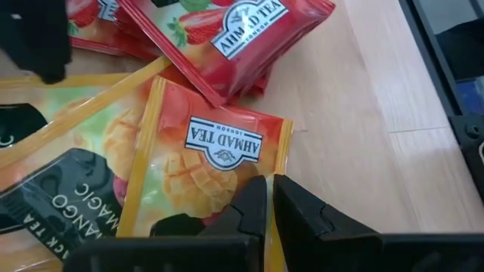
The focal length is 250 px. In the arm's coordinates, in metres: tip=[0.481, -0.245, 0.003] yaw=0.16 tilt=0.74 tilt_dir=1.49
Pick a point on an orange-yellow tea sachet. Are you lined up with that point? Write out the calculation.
Orange-yellow tea sachet: pixel (208, 162)
Spot straight below the gripper: (266, 181)
Gap right in the image ≈ -0.028 m
Gap up in the image ≈ 0.003 m
Image right, in the arm's axes = (cos(yaw), sin(yaw)) = (cos(0.16), sin(0.16)) = (0.987, 0.159)
Image up, in the arm's axes = (-sin(yaw), cos(yaw)) = (-0.159, 0.987)
Move = gap right × image right + gap up × image up = -0.028 × (0.987, 0.159) + 0.003 × (-0.159, 0.987) = (-0.028, -0.001) m
New position = tip + move = (0.481, -0.245) + (-0.028, -0.001) = (0.453, -0.246) m
Length of the move = √((-0.028)² + (-0.001)²) = 0.028 m
Lined up (within 0.02 m)? 0.028 ≥ 0.02, so no
